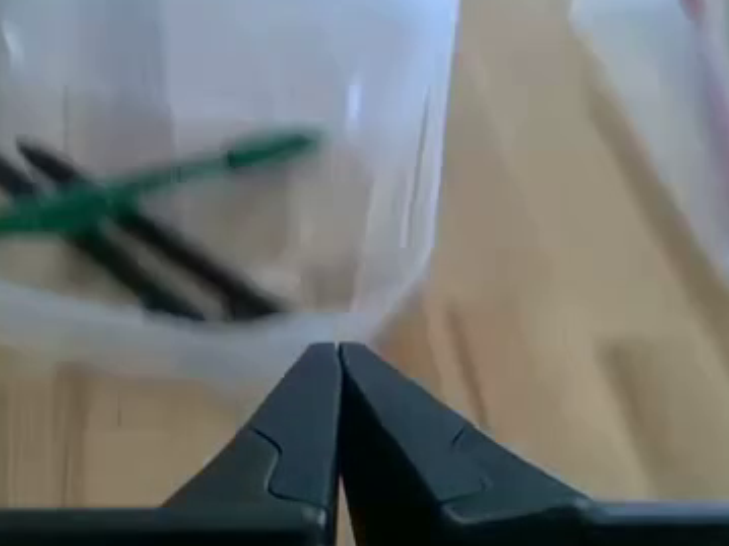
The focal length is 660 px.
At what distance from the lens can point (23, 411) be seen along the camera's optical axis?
7.61 inches

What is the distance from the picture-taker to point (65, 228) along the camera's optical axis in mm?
227

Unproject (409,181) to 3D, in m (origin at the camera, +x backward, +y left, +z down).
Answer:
(-0.261, -0.017, -0.036)

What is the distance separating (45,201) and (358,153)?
0.399ft

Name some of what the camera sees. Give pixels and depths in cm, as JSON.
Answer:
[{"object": "green pen", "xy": [128, 193], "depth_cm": 23.4}]

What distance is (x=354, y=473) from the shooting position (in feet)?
0.292

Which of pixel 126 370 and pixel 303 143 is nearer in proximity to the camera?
pixel 126 370

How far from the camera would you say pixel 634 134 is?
29.1cm

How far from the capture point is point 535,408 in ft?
0.724

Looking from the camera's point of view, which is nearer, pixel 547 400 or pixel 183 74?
pixel 547 400

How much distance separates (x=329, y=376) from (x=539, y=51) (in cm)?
26.4

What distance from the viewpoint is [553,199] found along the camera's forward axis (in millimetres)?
267

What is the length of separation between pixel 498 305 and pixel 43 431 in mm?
156

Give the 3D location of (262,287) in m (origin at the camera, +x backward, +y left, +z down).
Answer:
(-0.227, 0.036, 0.005)

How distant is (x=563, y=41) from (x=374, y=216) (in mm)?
141

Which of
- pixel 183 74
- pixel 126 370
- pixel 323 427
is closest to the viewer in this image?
pixel 323 427

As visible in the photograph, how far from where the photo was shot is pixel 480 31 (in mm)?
314

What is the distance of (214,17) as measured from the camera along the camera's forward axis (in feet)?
0.974
